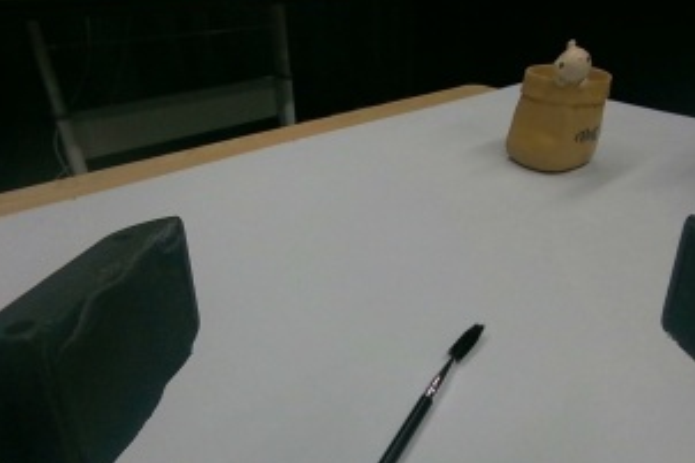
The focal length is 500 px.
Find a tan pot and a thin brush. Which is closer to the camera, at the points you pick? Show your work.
Tan pot: at (555, 123), depth ≈ 42.1 cm
Thin brush: at (466, 342), depth ≈ 24.5 cm
Depths: 24.5 < 42.1
Closer: thin brush
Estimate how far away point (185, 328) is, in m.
0.077
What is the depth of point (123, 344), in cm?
6.3
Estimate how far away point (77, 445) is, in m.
0.055
